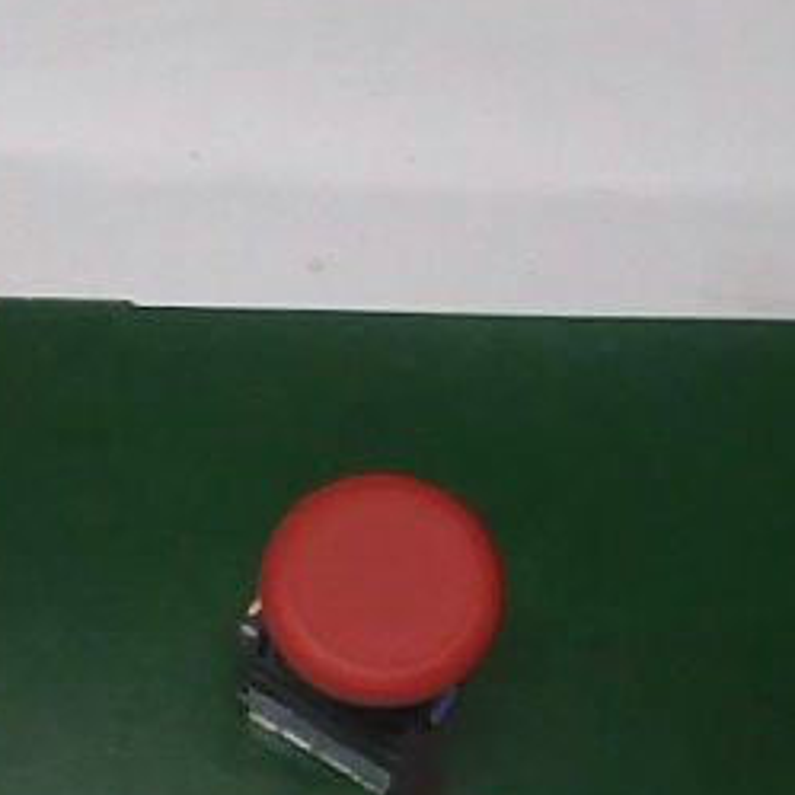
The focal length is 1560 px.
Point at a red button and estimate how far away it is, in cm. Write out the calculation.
Pixel: (381, 592)
Edge pixels: (263, 589), (502, 589)
Size in the image = 502 - 263 = 239 px
True size ≈ 4.1 cm
Depth = focal length × true size / size in the image = 1560 × 4.1 / 239 = 26.8 cm
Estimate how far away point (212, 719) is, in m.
0.310
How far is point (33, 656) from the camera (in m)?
0.312
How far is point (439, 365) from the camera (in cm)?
33.8
